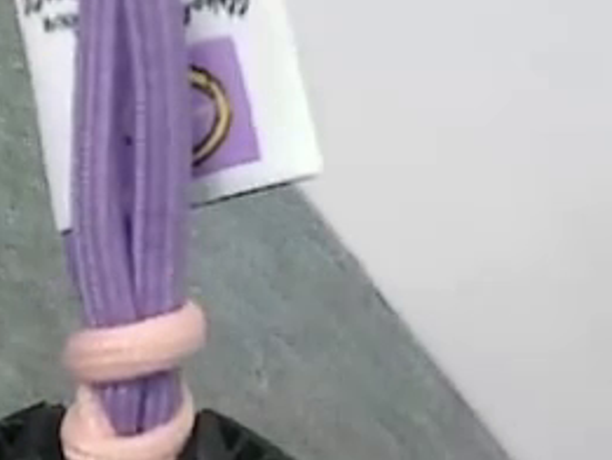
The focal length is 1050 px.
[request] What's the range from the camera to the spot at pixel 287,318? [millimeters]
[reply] Somewhere near 511 millimeters.
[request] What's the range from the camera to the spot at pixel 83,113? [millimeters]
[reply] Somewhere near 107 millimeters.
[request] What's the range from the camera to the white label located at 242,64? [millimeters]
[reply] Somewhere near 118 millimeters.
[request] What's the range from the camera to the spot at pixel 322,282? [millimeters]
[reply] Somewhere near 536 millimeters.
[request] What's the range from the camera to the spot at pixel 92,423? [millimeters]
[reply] Somewhere near 117 millimeters.
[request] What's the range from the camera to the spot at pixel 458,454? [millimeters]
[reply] Somewhere near 519 millimeters.
